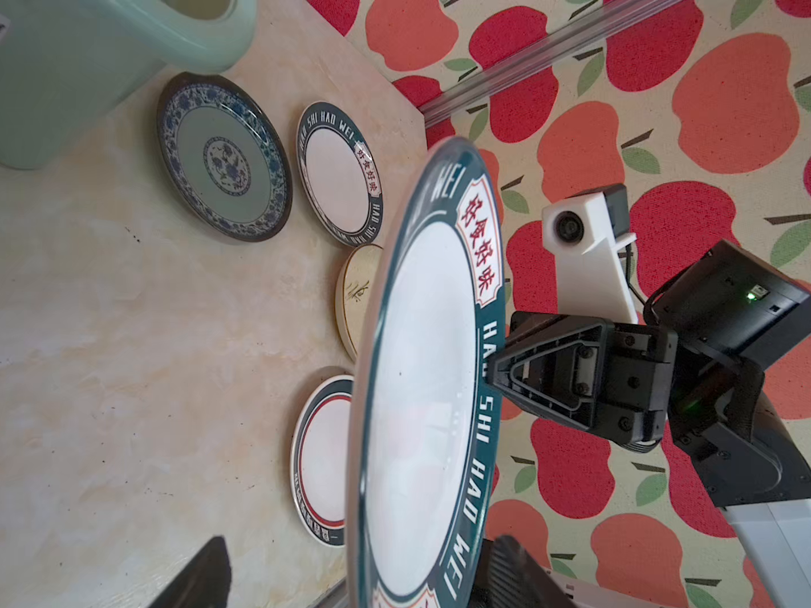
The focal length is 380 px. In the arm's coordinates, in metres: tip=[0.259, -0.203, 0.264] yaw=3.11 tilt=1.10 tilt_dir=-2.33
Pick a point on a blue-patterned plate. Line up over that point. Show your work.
Blue-patterned plate: at (224, 155)
Where the gripper would land: (38, 488)
Gap right in the picture ≈ 0.096 m
Gap up in the picture ≈ 0.283 m
Picture right, in the arm's axes = (cos(yaw), sin(yaw)) = (cos(3.11), sin(3.11)) = (-1.000, 0.032)
Picture up, in the arm's axes = (-sin(yaw), cos(yaw)) = (-0.032, -1.000)
Move = gap right · picture right + gap up · picture up = 0.096 · (-1.000, 0.032) + 0.283 · (-0.032, -1.000) = (-0.105, -0.280) m
Target = tip + move = (0.259, -0.203) + (-0.105, -0.280) = (0.154, -0.483) m
Distance to move = √((-0.105)² + (-0.280)²) = 0.299 m
Lined up already (within 0.02 m)? 0.299 ≥ 0.02, so no
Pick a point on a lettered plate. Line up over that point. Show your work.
Lettered plate: at (319, 445)
Where the gripper would land: (38, 488)
Gap right in the picture ≈ 0.257 m
Gap up in the picture ≈ 0.023 m
Picture right, in the arm's axes = (cos(yaw), sin(yaw)) = (cos(3.11), sin(3.11)) = (-1.000, 0.032)
Picture up, in the arm's axes = (-sin(yaw), cos(yaw)) = (-0.032, -1.000)
Move = gap right · picture right + gap up · picture up = 0.257 · (-1.000, 0.032) + 0.023 · (-0.032, -1.000) = (-0.258, -0.015) m
Target = tip + move = (0.259, -0.203) + (-0.258, -0.015) = (0.001, -0.218) m
Distance to move = √((-0.258)² + (-0.015)²) = 0.258 m
Lined up already (within 0.02 m)? 0.258 ≥ 0.02, so no
